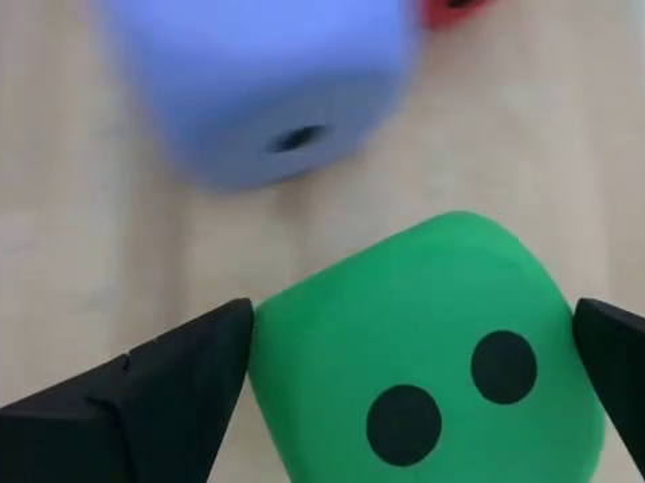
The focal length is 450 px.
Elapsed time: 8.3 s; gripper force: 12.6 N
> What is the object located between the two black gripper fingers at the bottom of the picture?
It is a green die with black dots.
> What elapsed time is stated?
8.3 s
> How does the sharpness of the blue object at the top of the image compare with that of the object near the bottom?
The blue object at the top is noticeably blurrier than the object near the bottom.
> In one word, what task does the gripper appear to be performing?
Grasping
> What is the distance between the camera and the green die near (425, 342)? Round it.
10cm.
